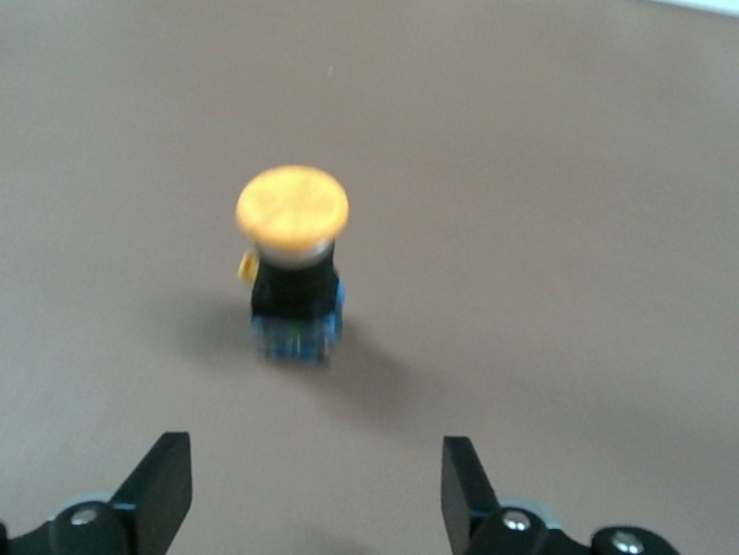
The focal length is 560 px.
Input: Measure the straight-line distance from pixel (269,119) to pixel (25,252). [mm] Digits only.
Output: 162
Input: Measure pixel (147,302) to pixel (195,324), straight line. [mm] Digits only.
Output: 25
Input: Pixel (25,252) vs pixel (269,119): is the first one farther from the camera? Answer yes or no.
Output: No
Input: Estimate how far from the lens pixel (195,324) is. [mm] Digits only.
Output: 241
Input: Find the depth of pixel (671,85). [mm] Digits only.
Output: 433
